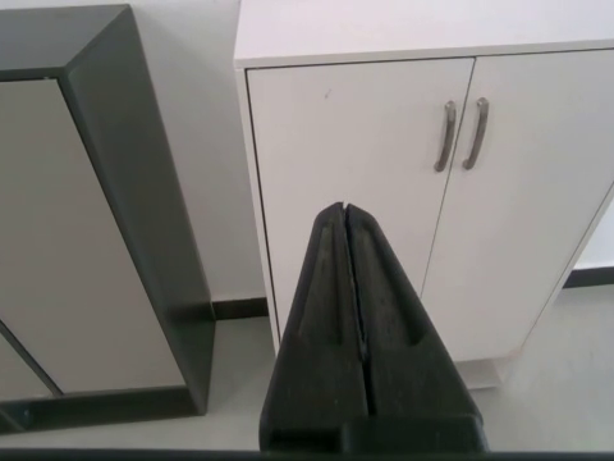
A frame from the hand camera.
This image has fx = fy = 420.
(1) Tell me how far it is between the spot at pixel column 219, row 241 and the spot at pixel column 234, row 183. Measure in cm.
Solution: 17.3 cm
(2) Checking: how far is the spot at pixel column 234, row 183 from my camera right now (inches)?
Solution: 35.8 in
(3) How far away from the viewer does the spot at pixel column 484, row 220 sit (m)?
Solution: 0.643 m
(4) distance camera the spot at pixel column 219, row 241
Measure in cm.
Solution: 101.2 cm
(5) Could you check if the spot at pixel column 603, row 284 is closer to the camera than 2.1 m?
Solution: yes
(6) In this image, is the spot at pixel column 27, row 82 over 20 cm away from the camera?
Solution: yes
